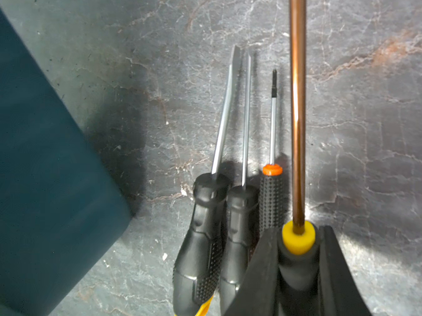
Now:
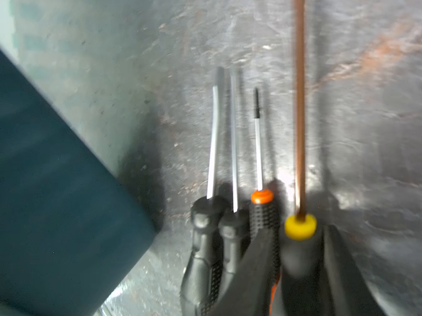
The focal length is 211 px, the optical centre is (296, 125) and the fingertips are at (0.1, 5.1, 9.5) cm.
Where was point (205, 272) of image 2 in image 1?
[205, 246]
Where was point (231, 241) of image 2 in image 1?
[239, 212]
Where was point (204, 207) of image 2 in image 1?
[208, 181]
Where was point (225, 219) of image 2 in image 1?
[234, 192]
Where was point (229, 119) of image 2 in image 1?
[239, 99]
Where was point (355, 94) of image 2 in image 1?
[366, 82]
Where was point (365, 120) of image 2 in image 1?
[373, 104]
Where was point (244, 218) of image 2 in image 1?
[253, 191]
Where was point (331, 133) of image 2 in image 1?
[342, 114]
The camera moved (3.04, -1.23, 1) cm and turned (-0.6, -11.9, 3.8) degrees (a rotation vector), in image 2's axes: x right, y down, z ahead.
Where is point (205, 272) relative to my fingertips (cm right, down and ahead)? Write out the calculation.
Same point in image 1: (205, 246)
Lens distortion: small
Without the rotation = (205, 246) rotated by (0.6, 11.9, -3.8) degrees = (261, 240)
Disparity in x = 261 - 205 = 56 px
Pixels from centre = 261 - 296 = -35 px
Depth = (focal length * move right - pixels from centre * move ahead) / disparity = (211 * 3.04 - (-35) * 1) / 56 = (641.44 - (-35)) / 56 = 676.44 / 56 = 12.1 cm
Right of the camera: about -5.2 cm
Down from the camera: about 7.9 cm
From the fingertips = (right, down, depth) - fingertips = (-5.2, 7.9, 12.1) - (0.1, 5.1, 9.5) = (-5.3, 2.8, 2.6) cm
Would closing now pinch that exact spot? no
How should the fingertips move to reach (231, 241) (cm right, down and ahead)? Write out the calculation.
Same point in image 1: (239, 212)
Lens distortion: small
Without the rotation = (239, 212) rotated by (0.6, 11.9, -3.8) degrees = (290, 209)
Disparity in x = 290 - 231 = 59 px
Pixels from centre = 290 - 296 = -6 px
Depth = (focal length * move right - pixels from centre * move ahead) / disparity = (211 * 3.04 - (-6) * 1) / 59 = (641.44 - (-6)) / 59 = 647.44 / 59 = 11.0 cm
Right of the camera: about -3.4 cm
Down from the camera: about 5.7 cm
From the fingertips = (right, down, depth) - fingertips = (-3.4, 5.7, 11.0) - (0.1, 5.1, 9.5) = (-3.5, 0.6, 1.5) cm
Would closing now pinch that exact spot? maybe
